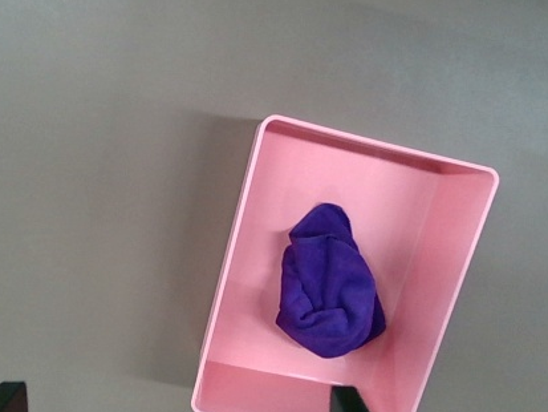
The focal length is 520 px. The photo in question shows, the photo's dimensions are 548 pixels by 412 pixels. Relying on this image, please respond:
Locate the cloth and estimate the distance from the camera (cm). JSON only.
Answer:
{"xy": [327, 301], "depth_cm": 58.4}

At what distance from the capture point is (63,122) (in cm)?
54.7

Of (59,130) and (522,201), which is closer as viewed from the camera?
(59,130)

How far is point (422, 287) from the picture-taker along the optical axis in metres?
0.612

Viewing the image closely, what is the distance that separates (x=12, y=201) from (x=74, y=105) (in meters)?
0.132

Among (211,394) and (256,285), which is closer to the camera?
(211,394)

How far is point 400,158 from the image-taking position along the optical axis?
61.3 centimetres

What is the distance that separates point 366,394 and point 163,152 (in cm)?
39.5

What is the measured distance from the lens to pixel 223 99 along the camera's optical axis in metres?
0.570

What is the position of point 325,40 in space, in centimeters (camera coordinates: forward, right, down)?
(57.3, 5.5, -18.1)

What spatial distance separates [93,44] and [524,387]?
68.6cm

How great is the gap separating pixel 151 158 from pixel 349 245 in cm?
24.6

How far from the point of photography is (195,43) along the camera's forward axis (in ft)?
1.812

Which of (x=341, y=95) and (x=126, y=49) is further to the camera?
(x=341, y=95)

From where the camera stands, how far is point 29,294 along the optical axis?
584mm

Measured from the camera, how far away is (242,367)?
2.102ft

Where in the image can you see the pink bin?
(235, 274)

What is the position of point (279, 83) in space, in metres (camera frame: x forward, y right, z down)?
(0.575, 0.005, -0.136)

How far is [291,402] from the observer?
60.0cm
